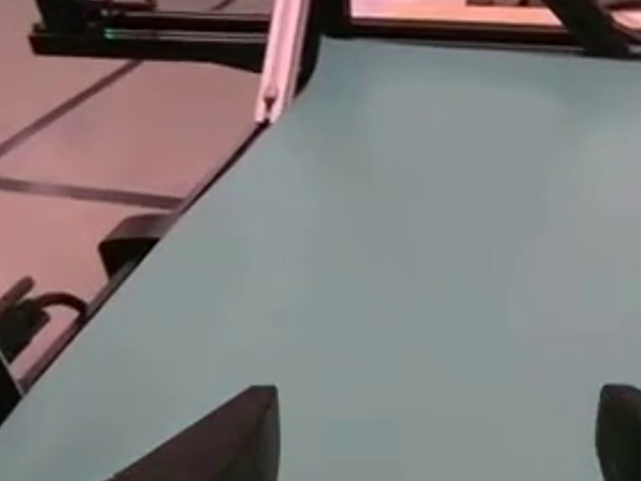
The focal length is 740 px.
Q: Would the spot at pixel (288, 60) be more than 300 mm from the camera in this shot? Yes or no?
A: Yes
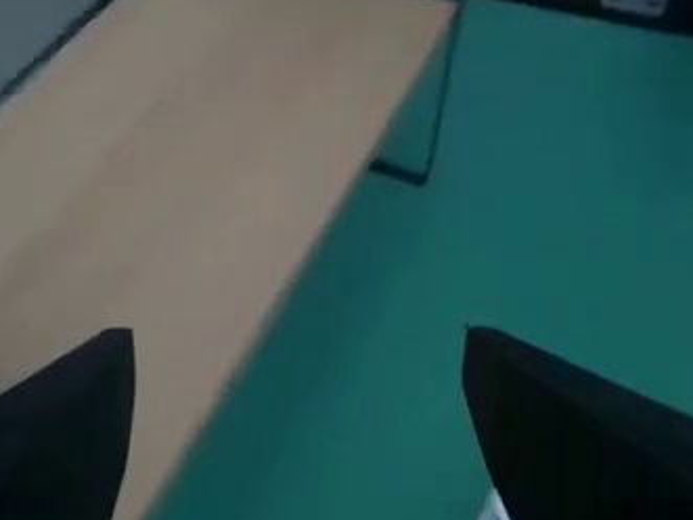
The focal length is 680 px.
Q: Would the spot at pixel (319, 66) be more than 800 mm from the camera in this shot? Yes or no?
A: No
